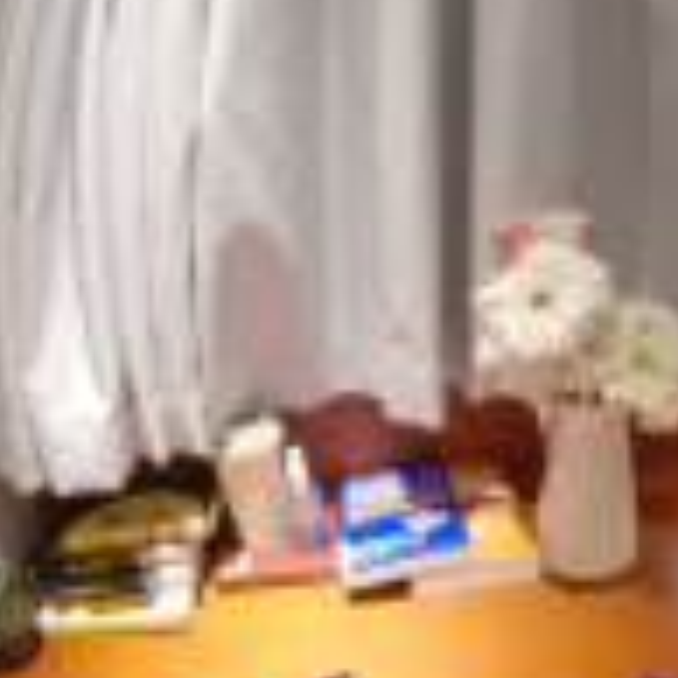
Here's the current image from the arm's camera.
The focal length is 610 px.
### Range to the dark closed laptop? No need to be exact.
No dark closed laptop in view.

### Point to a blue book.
(401,534)

